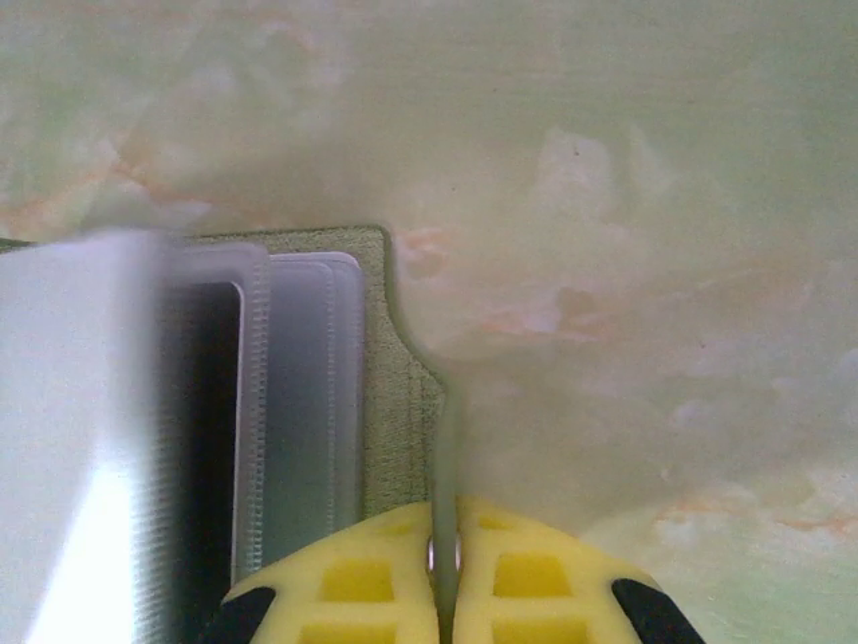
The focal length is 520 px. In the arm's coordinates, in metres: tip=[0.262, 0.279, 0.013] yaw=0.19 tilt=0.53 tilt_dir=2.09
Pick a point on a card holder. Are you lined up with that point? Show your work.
Card holder: at (400, 403)
Where the gripper would land: (446, 521)
Offset right in the image ≈ -0.008 m
Offset up in the image ≈ 0.023 m
Image right, in the arm's axes = (cos(yaw), sin(yaw)) = (cos(0.19), sin(0.19)) = (0.982, 0.189)
Image up, in the arm's axes = (-sin(yaw), cos(yaw)) = (-0.189, 0.982)
Move = offset right · image right + offset up · image up = -0.008 · (0.982, 0.189) + 0.023 · (-0.189, 0.982) = (-0.012, 0.021) m
New position = tip + move = (0.262, 0.279) + (-0.012, 0.021) = (0.250, 0.300) m
Distance to move = √((-0.012)² + 0.021²) = 0.024 m
Lined up (within 0.02 m)? 0.024 ≥ 0.02, so no
